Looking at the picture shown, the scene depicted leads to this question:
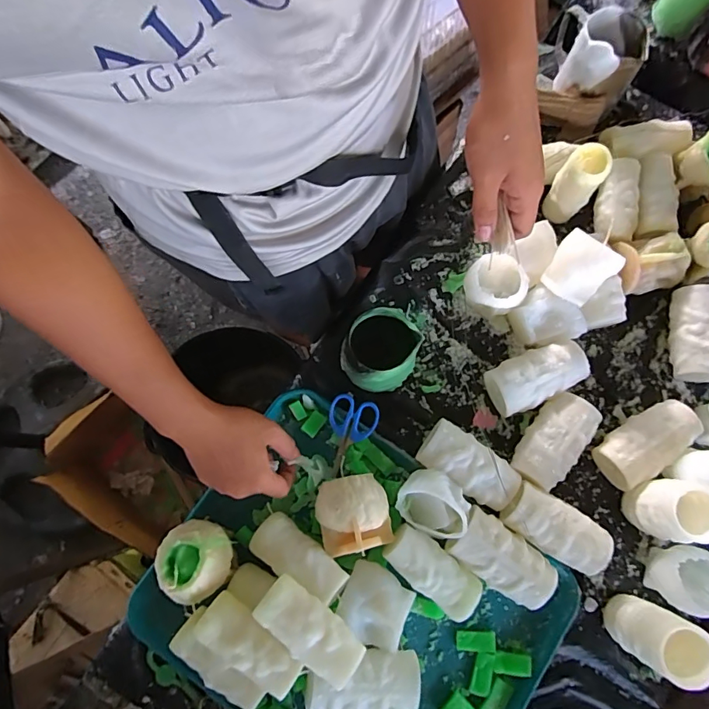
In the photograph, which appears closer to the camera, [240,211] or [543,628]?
[240,211]

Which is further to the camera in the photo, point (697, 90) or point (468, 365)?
point (697, 90)

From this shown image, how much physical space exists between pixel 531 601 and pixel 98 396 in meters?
1.185

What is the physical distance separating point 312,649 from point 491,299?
42.9 centimetres

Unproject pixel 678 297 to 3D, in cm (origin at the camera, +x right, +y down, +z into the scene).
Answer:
(43.0, -7.5, 58.2)

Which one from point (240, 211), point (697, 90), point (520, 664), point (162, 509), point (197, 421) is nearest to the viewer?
point (240, 211)

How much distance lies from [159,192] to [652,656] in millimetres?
633

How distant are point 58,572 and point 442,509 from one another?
1.097 metres

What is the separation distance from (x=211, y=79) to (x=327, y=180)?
0.471 ft

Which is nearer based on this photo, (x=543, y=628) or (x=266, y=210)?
(x=266, y=210)

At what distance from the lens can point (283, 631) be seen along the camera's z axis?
434mm

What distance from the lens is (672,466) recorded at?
518mm

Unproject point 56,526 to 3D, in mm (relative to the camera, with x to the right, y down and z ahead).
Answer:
(-751, 438, 1159)

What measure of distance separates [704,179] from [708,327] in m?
0.192

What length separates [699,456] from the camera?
506 millimetres

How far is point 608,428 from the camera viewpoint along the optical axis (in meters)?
0.578

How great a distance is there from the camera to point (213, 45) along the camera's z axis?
251 mm

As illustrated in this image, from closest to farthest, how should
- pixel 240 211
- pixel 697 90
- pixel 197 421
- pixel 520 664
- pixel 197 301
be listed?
pixel 240 211, pixel 197 421, pixel 520 664, pixel 697 90, pixel 197 301

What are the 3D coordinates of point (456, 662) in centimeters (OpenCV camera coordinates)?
(12.1, 36.3, 51.1)

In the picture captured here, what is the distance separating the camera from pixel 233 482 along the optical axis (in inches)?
18.58

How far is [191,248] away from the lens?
43.8 centimetres

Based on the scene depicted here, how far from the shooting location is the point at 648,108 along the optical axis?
0.666 metres

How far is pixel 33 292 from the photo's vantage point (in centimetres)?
36.0
